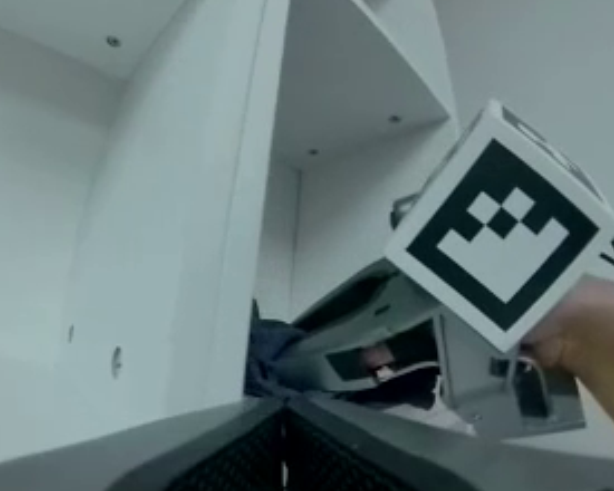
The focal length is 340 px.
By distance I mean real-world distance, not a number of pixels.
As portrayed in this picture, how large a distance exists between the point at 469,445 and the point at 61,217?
0.34 meters

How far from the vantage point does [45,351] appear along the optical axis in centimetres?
24.6

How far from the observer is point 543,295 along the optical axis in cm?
11.0

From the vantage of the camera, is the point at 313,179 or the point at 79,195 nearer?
the point at 79,195

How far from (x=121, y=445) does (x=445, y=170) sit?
128 mm

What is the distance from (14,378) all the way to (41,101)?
0.26 meters

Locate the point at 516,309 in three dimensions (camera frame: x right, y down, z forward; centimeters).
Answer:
(7.8, 2.4, 11.4)

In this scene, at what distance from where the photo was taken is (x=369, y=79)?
1.041 feet

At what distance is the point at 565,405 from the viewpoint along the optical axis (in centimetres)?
15.0

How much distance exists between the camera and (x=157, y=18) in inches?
9.62

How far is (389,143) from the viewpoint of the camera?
16.47 inches

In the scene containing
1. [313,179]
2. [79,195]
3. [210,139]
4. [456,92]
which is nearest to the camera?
[210,139]

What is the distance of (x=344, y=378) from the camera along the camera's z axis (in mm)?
170

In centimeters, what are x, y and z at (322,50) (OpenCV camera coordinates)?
(1.6, -17.9, 28.3)

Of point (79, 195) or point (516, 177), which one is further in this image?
point (79, 195)

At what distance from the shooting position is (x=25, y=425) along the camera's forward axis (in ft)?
0.73

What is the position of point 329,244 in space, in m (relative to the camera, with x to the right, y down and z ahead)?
(0.030, -0.001, 0.452)

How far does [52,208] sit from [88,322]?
0.493 feet

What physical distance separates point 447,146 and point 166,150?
1.043 feet

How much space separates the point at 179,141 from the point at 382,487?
14.9 cm

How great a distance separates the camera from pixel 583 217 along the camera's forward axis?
99 millimetres

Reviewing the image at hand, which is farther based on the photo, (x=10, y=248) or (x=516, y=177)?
(x=10, y=248)

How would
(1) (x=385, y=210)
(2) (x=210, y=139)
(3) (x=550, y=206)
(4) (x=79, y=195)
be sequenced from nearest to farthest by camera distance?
(3) (x=550, y=206)
(2) (x=210, y=139)
(4) (x=79, y=195)
(1) (x=385, y=210)
